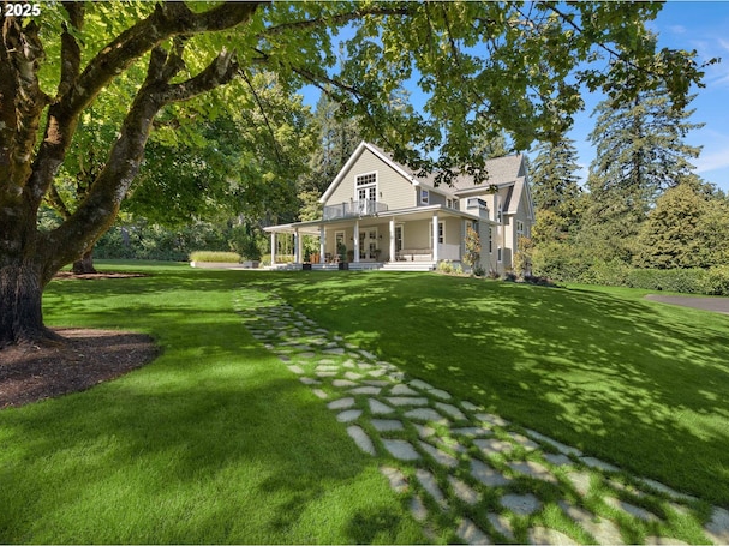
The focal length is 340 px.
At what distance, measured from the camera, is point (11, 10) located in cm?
379

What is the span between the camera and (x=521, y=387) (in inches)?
176

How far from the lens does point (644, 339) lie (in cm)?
730

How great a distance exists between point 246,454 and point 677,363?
7245 millimetres

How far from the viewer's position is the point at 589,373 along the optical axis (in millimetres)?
5092

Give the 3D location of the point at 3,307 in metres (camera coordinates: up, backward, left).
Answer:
(-0.43, -4.32, 4.46)

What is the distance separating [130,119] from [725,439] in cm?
815

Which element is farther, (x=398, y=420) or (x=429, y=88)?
(x=429, y=88)

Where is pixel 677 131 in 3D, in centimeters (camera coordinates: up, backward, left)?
(1627, -3889, -3599)

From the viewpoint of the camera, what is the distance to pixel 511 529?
2.12 meters

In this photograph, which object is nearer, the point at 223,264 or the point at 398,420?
the point at 398,420

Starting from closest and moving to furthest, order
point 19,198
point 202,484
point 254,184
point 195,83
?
point 202,484
point 19,198
point 195,83
point 254,184

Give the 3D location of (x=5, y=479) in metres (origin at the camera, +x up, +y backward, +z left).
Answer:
(-1.32, -2.24, 2.30)

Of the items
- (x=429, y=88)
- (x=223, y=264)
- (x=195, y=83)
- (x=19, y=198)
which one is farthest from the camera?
(x=223, y=264)

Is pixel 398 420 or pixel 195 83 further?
pixel 195 83

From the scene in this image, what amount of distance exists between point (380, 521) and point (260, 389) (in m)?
2.15

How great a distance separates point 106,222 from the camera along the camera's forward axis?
4906 mm

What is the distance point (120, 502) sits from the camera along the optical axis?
210cm

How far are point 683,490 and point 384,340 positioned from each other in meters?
4.27

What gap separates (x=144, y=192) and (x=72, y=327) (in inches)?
323

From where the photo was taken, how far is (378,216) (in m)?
21.8

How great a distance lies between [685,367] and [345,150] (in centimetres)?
4664

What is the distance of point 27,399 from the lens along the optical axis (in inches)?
129
